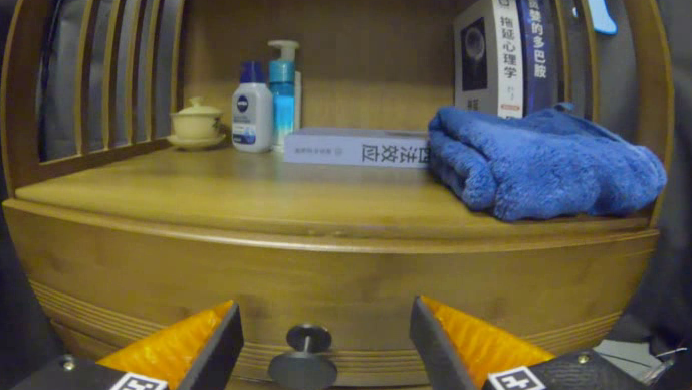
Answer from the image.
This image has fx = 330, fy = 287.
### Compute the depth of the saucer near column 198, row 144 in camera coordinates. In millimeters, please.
The depth is 424 mm.

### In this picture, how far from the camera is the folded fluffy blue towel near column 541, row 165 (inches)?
The depth is 6.7 in.

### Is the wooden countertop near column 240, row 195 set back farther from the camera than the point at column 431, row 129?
no

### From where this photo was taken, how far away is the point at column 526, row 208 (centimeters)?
17.2 cm from the camera.

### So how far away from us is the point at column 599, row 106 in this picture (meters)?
0.246 m from the camera.

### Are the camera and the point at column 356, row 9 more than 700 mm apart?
no

